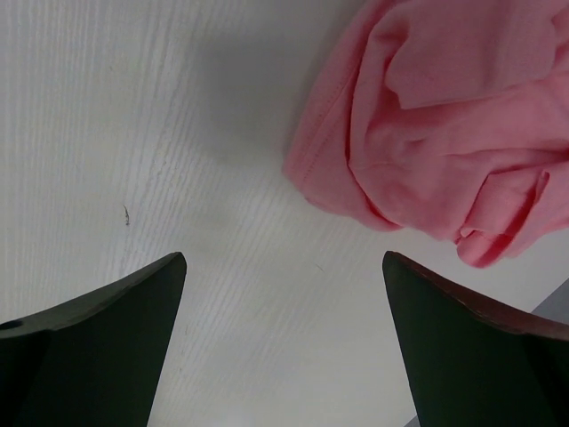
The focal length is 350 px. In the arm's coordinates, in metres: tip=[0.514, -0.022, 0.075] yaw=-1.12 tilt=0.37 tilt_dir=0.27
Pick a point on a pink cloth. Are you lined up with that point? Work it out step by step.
Pink cloth: pixel (433, 131)
Going straight down, the gripper lands at: (276, 199)
Error right in the picture ≈ 0.066 m
Error up in the picture ≈ 0.048 m
Picture right, in the arm's axes = (cos(yaw), sin(yaw)) = (cos(-1.12), sin(-1.12)) = (0.436, -0.900)
Picture up, in the arm's axes = (-sin(yaw), cos(yaw)) = (0.900, 0.436)
Move = error right × picture right + error up × picture up = 0.066 × (0.436, -0.900) + 0.048 × (0.900, 0.436) = (0.072, -0.038) m
New position = tip + move = (0.514, -0.022) + (0.072, -0.038) = (0.586, -0.060) m
Distance to move = √(0.072² + (-0.038)²) = 0.081 m
Lined up (within 0.02 m)? 0.081 ≥ 0.02, so no
